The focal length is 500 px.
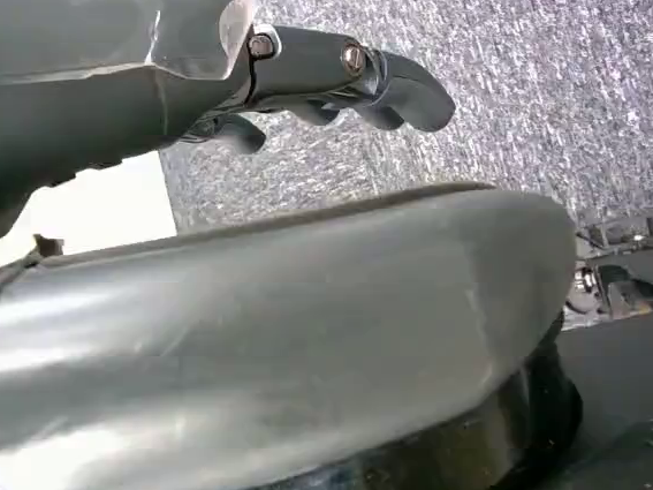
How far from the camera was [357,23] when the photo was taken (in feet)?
3.068

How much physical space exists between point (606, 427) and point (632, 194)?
65.5 centimetres

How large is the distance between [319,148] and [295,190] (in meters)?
0.119

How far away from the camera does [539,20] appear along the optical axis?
2.305 ft

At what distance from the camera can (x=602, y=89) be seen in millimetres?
652

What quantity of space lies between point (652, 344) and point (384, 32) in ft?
2.841

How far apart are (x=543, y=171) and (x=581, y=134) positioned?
7.2 cm

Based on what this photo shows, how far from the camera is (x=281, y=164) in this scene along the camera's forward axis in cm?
113.8

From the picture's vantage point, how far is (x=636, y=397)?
10.6 centimetres

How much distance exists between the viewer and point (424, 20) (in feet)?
2.757

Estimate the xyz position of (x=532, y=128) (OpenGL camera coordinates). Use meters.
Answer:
(0.305, 0.172, -0.730)

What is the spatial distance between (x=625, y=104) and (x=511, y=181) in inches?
7.27

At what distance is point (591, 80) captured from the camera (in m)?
0.662

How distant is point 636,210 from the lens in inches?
25.33

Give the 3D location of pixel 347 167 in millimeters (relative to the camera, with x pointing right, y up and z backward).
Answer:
(42, 157, -1006)

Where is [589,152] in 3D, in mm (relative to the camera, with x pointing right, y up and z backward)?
(361, 127, -675)

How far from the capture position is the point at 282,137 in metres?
1.123
